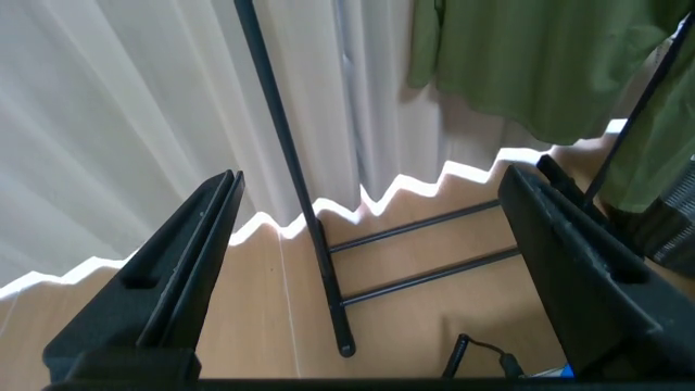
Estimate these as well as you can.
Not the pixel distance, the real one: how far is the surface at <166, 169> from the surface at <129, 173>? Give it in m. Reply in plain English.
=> In the real scene, the surface at <166, 169> and the surface at <129, 173> are separated by 0.079 meters, point to point.
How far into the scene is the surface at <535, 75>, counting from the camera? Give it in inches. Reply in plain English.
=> From where the picture was taken, the surface at <535, 75> is about 24.6 inches away.
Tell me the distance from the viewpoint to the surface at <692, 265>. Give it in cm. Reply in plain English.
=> The depth of the surface at <692, 265> is 80.6 centimeters.
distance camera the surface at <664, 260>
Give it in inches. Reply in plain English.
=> The z-distance from the camera to the surface at <664, 260> is 33.2 inches.
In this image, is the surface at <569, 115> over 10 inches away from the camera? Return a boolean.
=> True
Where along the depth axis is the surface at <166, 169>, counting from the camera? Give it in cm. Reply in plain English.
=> The surface at <166, 169> lies at roughly 83.4 centimeters from the camera.
